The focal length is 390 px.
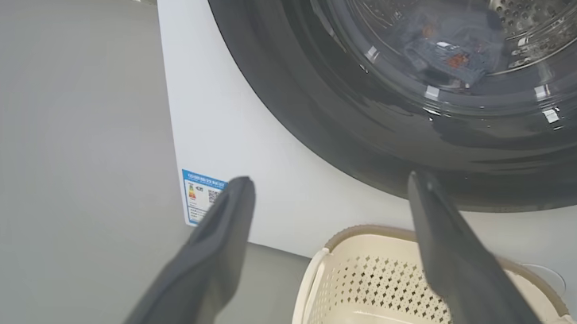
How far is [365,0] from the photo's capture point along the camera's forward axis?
1.130 feet

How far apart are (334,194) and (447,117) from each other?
0.181 metres

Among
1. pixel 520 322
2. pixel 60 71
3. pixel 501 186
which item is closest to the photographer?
pixel 520 322

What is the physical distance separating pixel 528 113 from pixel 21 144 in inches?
32.34

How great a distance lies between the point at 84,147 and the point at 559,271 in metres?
0.799

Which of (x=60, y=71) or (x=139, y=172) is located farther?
(x=60, y=71)

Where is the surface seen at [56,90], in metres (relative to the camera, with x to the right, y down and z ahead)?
(-0.490, -0.153, 0.887)

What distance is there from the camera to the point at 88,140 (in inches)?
30.70

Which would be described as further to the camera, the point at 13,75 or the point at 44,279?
the point at 13,75

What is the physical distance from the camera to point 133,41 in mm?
1087

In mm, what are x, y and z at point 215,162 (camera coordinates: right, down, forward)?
(-90, 0, 517)

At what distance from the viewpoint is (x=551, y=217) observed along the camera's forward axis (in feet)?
1.336

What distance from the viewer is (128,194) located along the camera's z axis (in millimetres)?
686

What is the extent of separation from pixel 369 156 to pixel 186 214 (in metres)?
0.333

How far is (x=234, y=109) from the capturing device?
17.82 inches

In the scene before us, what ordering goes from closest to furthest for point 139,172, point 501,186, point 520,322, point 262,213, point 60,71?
point 520,322
point 501,186
point 262,213
point 139,172
point 60,71

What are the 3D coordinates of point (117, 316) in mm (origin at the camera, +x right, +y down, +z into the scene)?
(-214, 196, 532)

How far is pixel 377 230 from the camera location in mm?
484

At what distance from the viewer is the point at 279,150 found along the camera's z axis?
471mm

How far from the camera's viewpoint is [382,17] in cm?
35.0

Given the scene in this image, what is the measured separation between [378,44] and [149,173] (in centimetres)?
50.8

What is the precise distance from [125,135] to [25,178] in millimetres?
176

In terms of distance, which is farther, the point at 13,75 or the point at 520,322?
the point at 13,75
